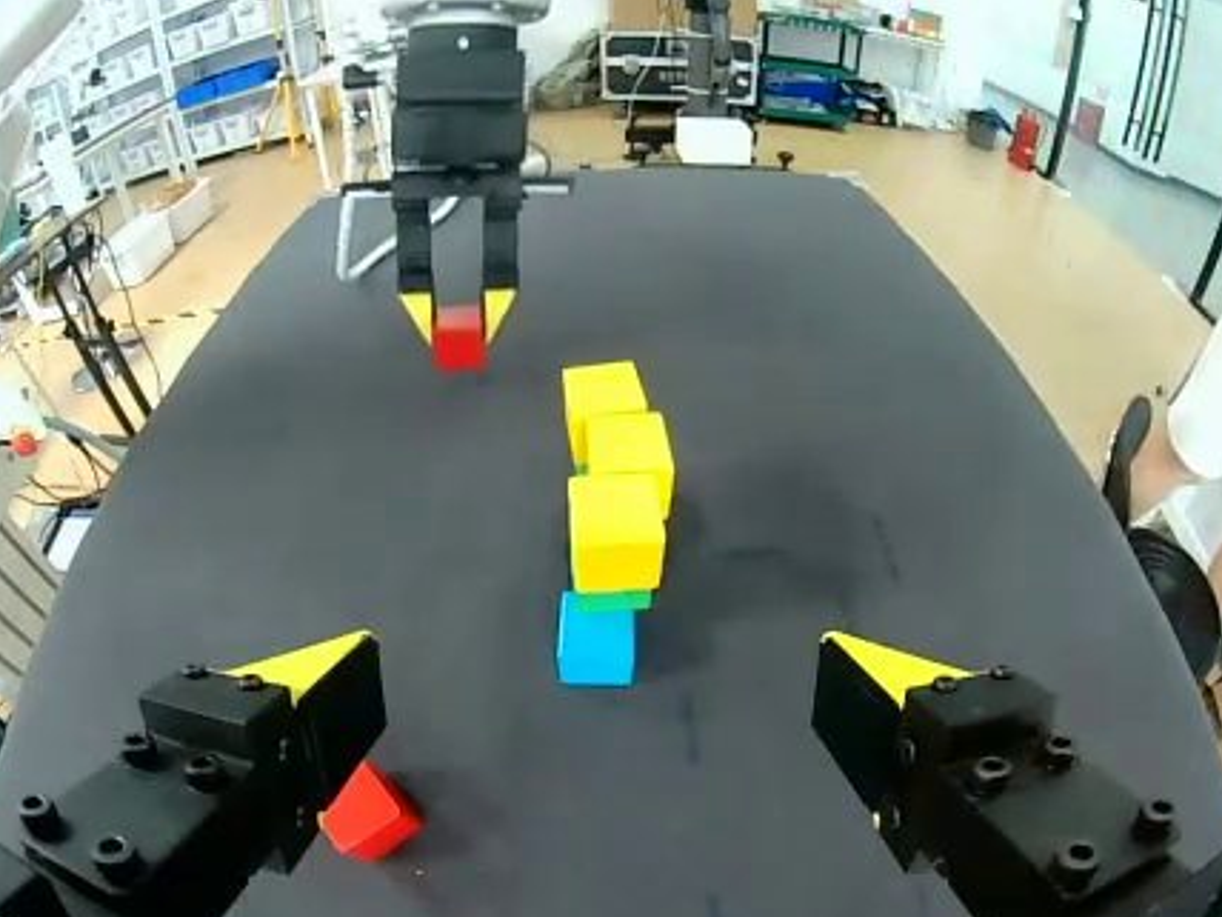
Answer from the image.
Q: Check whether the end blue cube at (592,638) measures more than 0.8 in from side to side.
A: yes
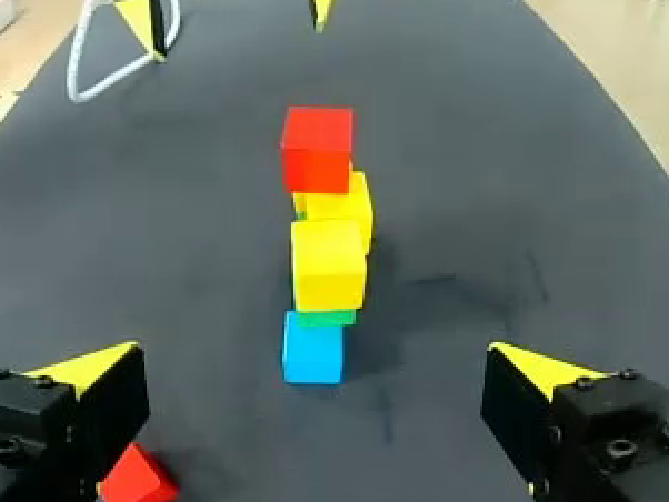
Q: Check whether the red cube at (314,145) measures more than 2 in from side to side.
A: no
